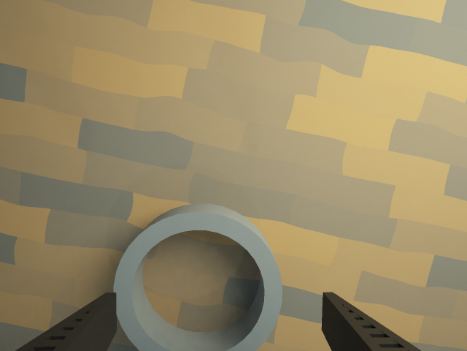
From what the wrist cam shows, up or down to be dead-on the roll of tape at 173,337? Down
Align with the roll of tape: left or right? Left
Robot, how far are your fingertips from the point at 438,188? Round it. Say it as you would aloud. Sixteen centimetres
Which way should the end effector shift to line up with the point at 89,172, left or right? Left
